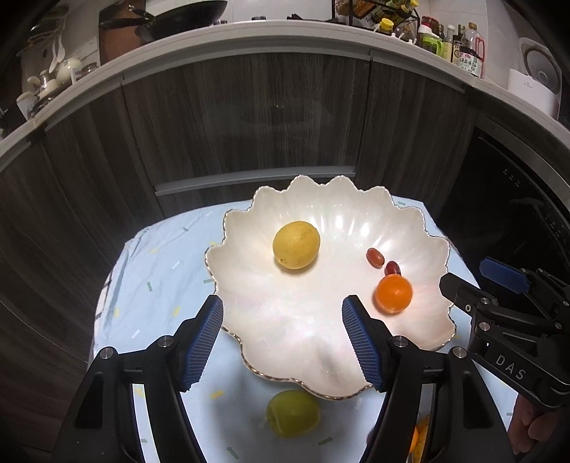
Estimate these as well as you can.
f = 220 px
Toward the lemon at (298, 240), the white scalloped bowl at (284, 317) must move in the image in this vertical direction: up.
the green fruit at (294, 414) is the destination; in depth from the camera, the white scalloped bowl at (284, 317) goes closer
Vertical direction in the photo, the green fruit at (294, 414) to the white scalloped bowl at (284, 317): up.
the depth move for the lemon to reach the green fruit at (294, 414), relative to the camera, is closer
